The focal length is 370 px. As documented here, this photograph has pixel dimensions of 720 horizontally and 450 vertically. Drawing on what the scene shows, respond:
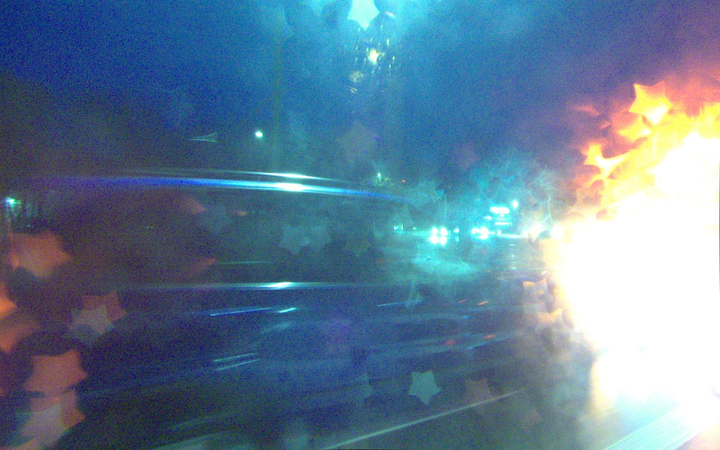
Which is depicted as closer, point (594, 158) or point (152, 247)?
point (152, 247)

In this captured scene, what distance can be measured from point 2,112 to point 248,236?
46.9 meters

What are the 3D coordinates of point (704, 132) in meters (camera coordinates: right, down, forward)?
(9.65, -2.59, 10.43)

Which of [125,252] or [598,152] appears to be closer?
[125,252]

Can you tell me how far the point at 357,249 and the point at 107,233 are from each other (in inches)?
45.4

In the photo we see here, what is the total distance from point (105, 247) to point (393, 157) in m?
4.59

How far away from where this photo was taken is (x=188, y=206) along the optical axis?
174 centimetres

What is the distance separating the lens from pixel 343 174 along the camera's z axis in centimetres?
220

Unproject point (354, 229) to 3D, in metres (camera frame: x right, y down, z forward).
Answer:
(-0.04, 0.01, 2.09)

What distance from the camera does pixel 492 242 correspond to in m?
2.44

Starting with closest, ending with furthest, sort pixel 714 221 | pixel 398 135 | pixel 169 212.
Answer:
1. pixel 169 212
2. pixel 398 135
3. pixel 714 221

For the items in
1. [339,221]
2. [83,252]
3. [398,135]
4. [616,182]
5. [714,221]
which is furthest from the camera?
[616,182]

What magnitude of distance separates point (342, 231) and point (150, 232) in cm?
97

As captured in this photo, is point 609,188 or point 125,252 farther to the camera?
point 609,188

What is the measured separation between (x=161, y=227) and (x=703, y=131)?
14204 mm

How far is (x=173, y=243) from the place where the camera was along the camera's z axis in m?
1.65

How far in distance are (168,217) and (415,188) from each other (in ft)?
4.46

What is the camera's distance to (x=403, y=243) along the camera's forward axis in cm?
218

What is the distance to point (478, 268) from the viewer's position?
2421mm

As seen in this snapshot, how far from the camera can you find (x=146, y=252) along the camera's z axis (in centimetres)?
159

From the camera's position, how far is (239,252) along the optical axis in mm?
1723

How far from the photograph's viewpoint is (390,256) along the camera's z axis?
2.00 metres

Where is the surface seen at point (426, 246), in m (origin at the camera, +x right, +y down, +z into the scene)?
(0.40, 0.11, 2.31)
